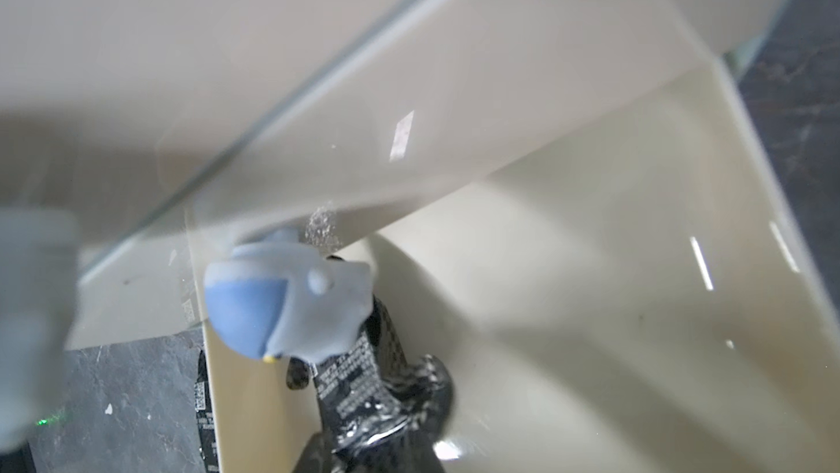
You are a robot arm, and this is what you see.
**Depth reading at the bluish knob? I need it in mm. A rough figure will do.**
67 millimetres

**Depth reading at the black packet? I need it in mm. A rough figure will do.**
139 millimetres

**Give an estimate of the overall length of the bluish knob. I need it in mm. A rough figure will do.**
32 millimetres

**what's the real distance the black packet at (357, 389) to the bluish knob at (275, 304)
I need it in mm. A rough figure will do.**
84 millimetres

